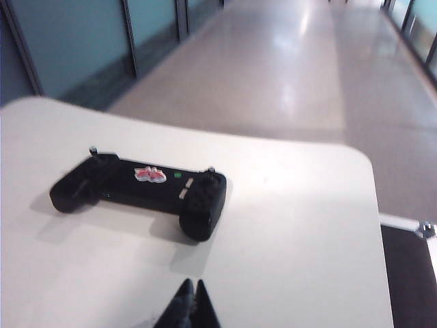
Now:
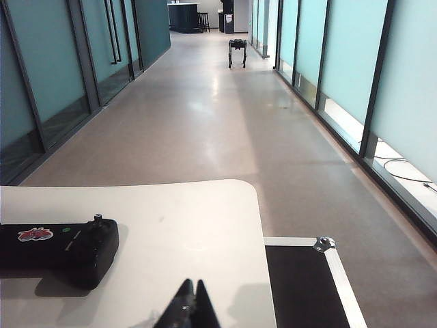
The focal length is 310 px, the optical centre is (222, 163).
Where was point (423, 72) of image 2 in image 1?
out of view
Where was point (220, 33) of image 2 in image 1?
out of view
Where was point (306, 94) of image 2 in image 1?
[418, 43]
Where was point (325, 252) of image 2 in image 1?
[428, 240]
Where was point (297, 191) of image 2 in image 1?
[386, 156]
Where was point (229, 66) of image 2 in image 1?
[329, 0]
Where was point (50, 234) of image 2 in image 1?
[164, 178]
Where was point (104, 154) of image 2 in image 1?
[188, 87]
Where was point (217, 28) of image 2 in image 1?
out of view
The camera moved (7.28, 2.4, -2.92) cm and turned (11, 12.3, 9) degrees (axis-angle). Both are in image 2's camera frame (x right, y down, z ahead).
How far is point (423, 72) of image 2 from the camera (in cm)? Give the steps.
In image 1: out of view, so can't triangulate
Depth by eye ≈ 151.4 cm
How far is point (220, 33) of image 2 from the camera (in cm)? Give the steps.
In image 1: out of view, so can't triangulate
Depth by eye ≈ 804.5 cm
